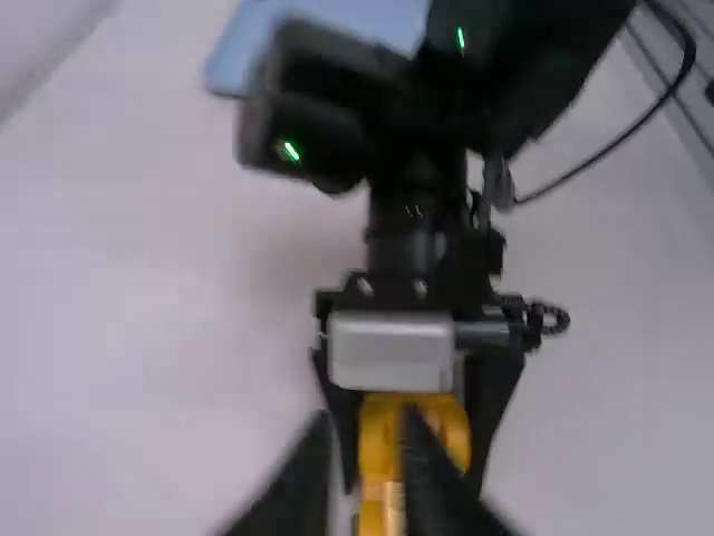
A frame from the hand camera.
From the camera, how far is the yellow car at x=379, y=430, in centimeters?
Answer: 21.8 centimeters
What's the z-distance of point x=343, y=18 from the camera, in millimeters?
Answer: 542 millimeters
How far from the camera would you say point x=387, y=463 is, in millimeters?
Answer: 212 millimeters
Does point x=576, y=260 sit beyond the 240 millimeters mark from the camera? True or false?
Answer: True
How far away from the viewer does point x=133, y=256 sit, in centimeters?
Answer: 32.3 centimeters
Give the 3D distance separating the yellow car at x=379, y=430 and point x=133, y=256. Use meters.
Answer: 0.228 meters
